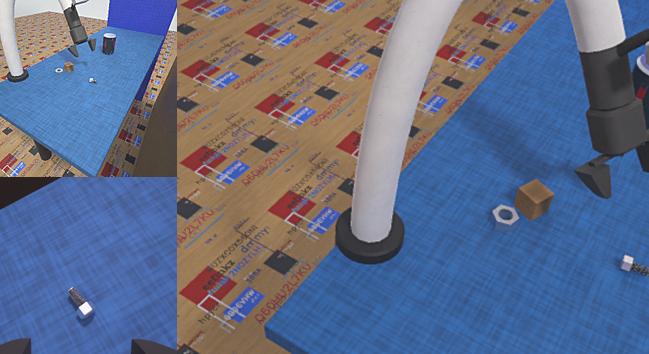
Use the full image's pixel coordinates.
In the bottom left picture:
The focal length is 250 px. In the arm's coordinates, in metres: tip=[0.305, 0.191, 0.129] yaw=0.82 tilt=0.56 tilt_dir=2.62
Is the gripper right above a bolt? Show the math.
Bolt: pixel (81, 303)
Going straight down, the gripper lands at: (90, 352)
Error right in the image ≈ -0.008 m
Error up in the image ≈ 0.053 m
Image right, in the arm's axes = (cos(yaw), sin(yaw)) = (cos(0.82), sin(0.82)) = (0.682, 0.731)
Image up, in the arm's axes = (-sin(yaw), cos(yaw)) = (-0.731, 0.682)
Move = error right × image right + error up × image up = -0.008 × (0.682, 0.731) + 0.053 × (-0.731, 0.682) = (-0.044, 0.030) m
New position = tip + move = (0.305, 0.191) + (-0.044, 0.030) = (0.261, 0.221) m
Length of the move = √((-0.044)² + 0.030²) = 0.053 m
Lined up (within 0.02 m)? 0.053 ≥ 0.02, so no
